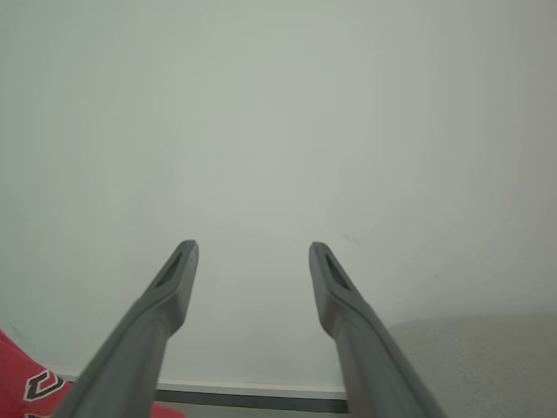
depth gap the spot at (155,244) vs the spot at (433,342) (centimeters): 22.9
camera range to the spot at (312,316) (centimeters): 62.8
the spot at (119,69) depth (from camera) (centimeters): 56.2
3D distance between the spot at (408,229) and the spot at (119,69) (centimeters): 66.0
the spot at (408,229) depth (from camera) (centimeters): 57.6
